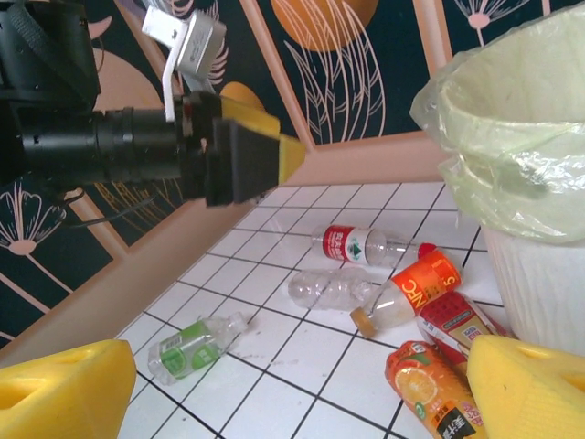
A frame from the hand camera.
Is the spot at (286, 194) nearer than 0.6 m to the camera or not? No.
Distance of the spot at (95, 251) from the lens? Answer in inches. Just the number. 31.4
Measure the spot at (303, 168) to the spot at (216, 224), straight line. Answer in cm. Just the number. 28.8
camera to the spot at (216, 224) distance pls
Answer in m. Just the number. 1.013
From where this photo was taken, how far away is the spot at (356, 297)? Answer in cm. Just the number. 51.0
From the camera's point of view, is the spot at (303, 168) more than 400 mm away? Yes.
